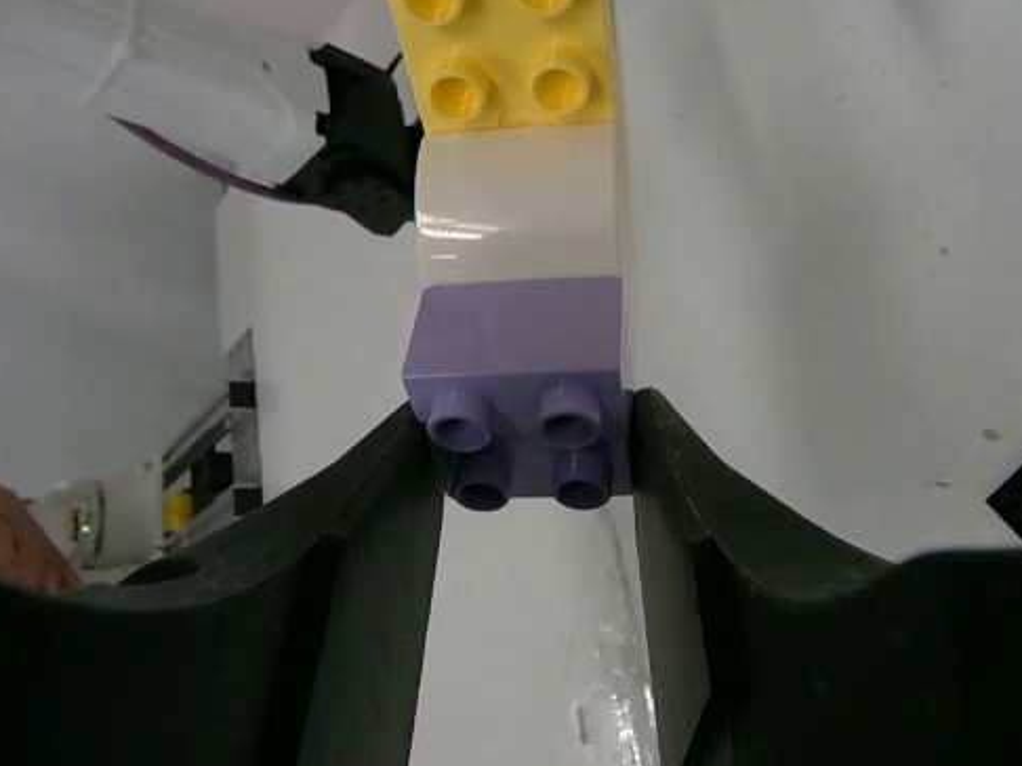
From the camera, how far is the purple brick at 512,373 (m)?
Approximately 0.117 meters.
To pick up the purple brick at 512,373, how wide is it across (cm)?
Approximately 3.1 centimeters.
